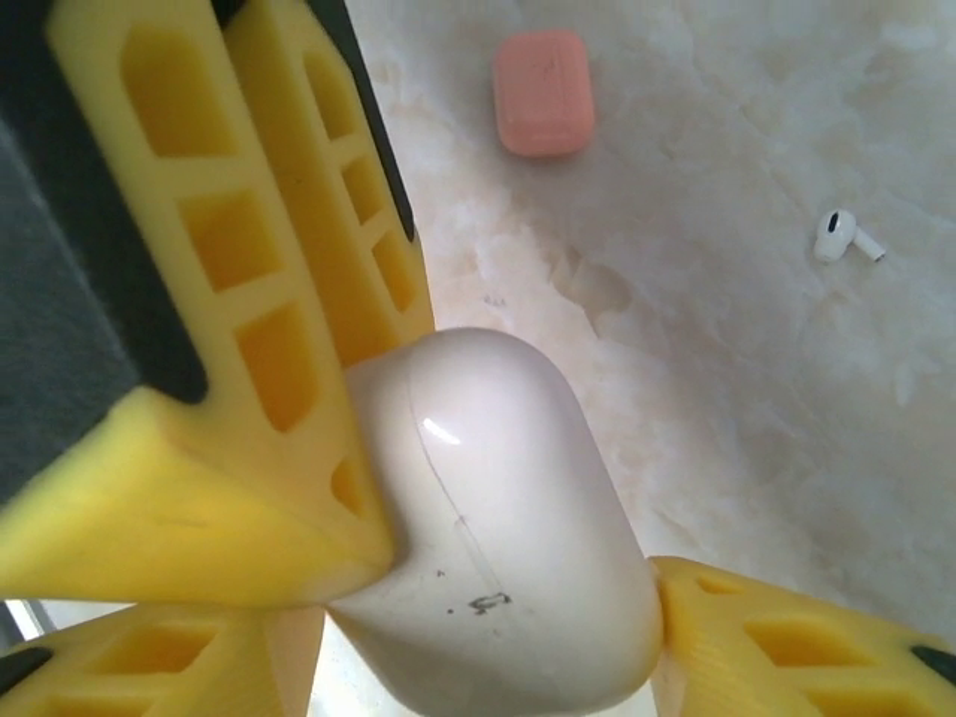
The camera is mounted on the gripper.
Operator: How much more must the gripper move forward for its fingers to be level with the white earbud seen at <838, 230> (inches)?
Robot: 7.4 inches.
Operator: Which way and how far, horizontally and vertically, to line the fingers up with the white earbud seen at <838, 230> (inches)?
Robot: 6.3 inches to the right, 0.5 inches up.
